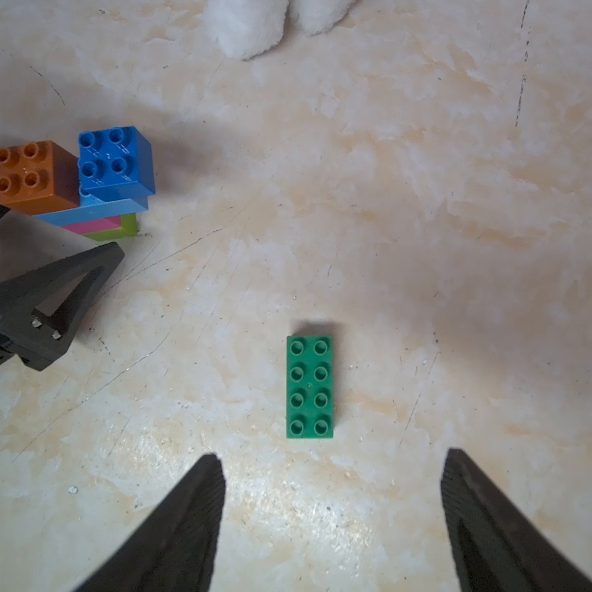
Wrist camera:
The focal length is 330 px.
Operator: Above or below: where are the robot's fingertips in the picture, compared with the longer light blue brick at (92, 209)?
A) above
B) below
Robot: B)
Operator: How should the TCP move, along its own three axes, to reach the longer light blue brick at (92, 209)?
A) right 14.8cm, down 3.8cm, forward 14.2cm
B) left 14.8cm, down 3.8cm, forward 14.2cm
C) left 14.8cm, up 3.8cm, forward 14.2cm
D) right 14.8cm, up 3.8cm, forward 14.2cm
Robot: C)
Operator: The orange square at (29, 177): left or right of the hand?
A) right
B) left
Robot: B)
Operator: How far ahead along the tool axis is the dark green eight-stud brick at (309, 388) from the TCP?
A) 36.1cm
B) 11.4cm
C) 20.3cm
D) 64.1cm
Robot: B)
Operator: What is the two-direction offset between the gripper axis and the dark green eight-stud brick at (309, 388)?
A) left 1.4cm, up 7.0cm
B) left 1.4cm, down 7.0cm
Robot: B)
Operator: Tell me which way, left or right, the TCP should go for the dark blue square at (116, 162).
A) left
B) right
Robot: A)
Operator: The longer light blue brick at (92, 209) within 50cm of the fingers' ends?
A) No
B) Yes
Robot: B)
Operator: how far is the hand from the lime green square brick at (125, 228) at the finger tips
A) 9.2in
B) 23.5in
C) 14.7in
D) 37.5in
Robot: A)
